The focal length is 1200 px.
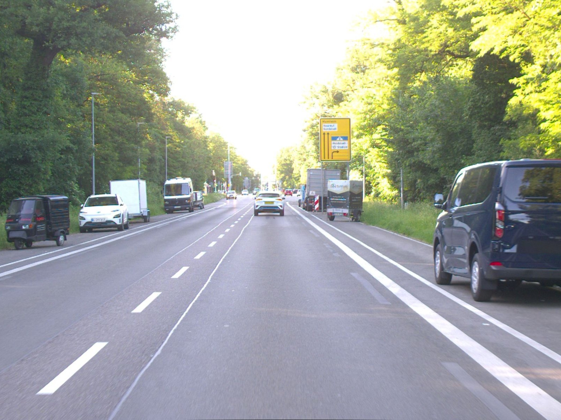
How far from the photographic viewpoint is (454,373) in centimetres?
1025

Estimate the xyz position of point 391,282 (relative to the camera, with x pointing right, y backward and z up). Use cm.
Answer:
(190, -2058, -123)

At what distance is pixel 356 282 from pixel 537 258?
16.2 ft

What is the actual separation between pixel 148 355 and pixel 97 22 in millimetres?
48504

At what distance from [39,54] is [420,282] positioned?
55.0 m

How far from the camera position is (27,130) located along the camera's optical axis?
6341 cm

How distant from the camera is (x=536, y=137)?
4541cm

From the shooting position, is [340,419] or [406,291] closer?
[340,419]

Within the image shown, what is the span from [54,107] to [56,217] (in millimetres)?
28328

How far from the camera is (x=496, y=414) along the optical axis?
27.5 ft

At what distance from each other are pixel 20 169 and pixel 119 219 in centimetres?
1607

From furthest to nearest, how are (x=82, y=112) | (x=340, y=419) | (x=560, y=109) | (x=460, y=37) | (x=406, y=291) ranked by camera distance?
(x=82, y=112) > (x=460, y=37) > (x=560, y=109) > (x=406, y=291) > (x=340, y=419)

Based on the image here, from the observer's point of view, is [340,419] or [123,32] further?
[123,32]

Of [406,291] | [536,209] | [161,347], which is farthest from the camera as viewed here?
[406,291]

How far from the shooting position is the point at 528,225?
15876mm

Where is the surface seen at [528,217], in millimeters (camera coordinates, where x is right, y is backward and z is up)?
(3277, -15836, -97)

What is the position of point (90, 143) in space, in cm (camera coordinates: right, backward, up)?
(-1242, -7849, 431)

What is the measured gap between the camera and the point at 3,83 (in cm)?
6616

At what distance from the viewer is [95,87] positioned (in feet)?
258

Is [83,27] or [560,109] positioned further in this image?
[83,27]

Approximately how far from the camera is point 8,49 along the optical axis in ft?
216

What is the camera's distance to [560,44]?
36.5 m

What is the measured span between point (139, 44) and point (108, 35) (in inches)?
219
